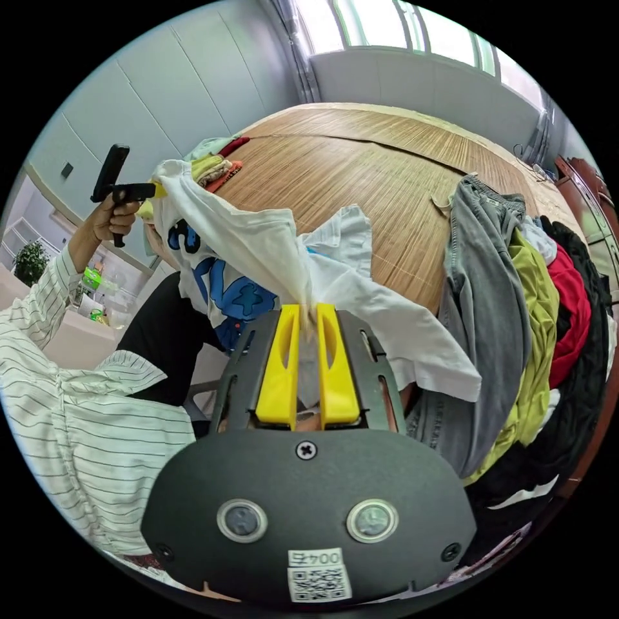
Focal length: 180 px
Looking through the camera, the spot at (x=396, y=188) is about 37.4 cm away.
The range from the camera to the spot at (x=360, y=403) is 6.2 cm.
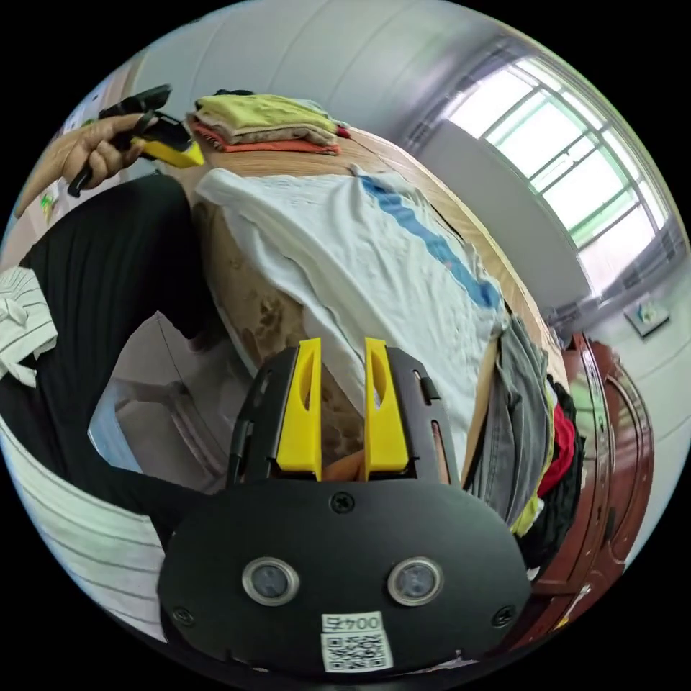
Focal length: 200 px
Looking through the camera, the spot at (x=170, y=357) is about 55.6 cm away.
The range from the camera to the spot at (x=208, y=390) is 59.1 cm.
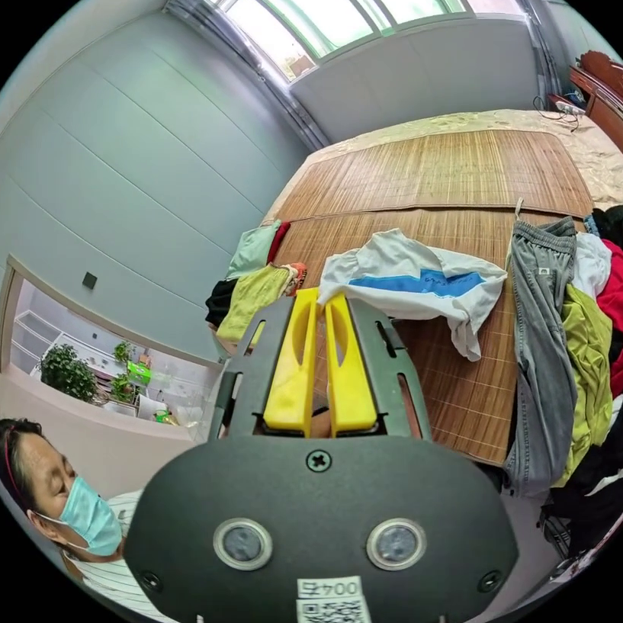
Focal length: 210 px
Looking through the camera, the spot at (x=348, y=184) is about 102.9 cm away.
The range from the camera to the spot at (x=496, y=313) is 42.8 cm.
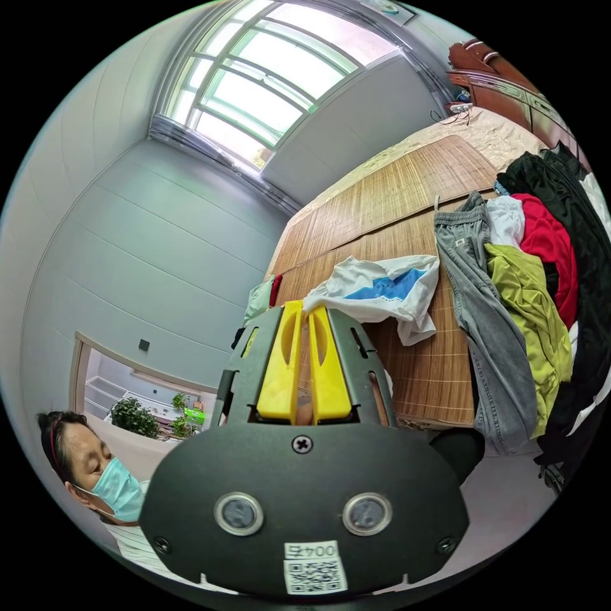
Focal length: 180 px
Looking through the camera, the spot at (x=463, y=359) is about 33.3 cm away.
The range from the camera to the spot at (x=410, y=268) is 55.8 cm.
